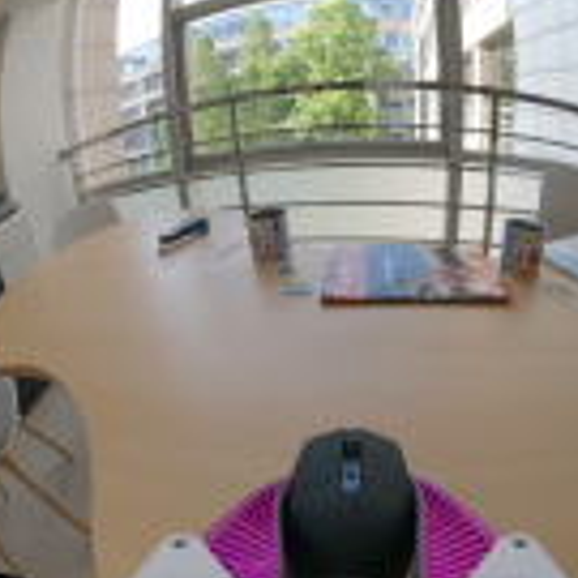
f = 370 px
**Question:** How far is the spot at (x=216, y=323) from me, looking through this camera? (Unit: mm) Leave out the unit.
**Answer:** 525

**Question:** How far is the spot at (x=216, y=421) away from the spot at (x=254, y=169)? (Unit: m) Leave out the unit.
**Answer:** 1.803

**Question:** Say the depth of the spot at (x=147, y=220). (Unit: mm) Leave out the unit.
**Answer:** 1181

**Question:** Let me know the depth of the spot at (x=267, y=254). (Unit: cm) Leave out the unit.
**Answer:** 67.5

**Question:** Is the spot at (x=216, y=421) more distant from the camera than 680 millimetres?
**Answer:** nope

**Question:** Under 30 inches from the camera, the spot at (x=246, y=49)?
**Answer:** nope

